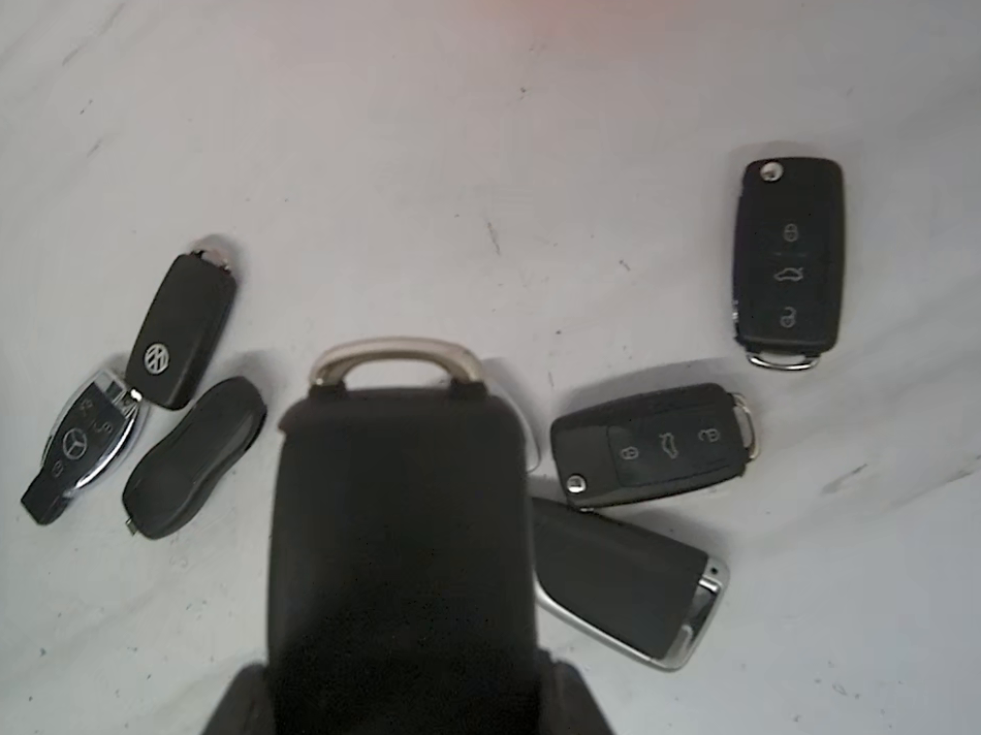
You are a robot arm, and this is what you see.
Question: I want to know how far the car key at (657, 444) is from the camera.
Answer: 24.4 cm

